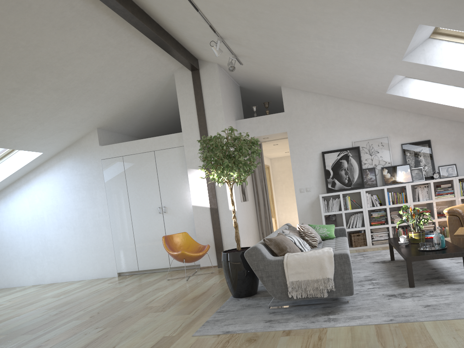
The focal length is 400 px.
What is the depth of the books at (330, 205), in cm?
728.6
